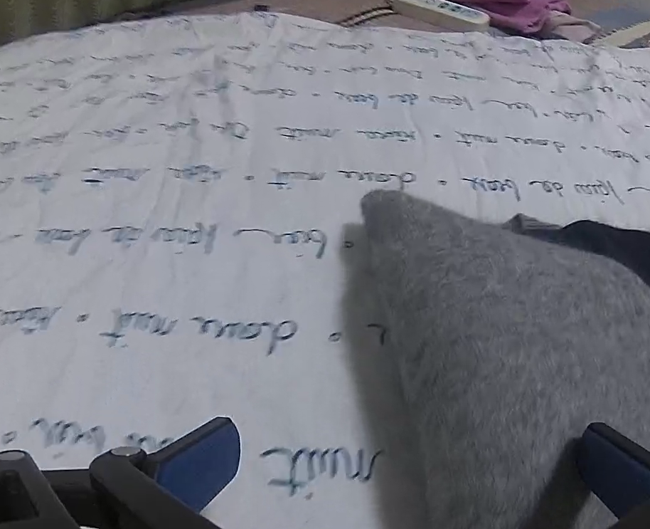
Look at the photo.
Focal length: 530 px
Input: Along the viewing direction, how far away is the spot at pixel (285, 255) (millimeters)? Leave out the unit.
Output: 280
Input: Of the spot at pixel (534, 414) and the spot at pixel (82, 120), which sits deeper in the scene?
Output: spot at pixel (82, 120)
Input: In terms of distance to the camera, which is greater: the spot at pixel (525, 462) or the spot at pixel (421, 129)?
Output: spot at pixel (421, 129)
Input: What's the depth to the spot at pixel (406, 8) (millimeters)? Leave out the unit.
Output: 860
Input: Guess how far the spot at pixel (488, 65) is from the lens. [millimeters] Leave out the unit.
Output: 537
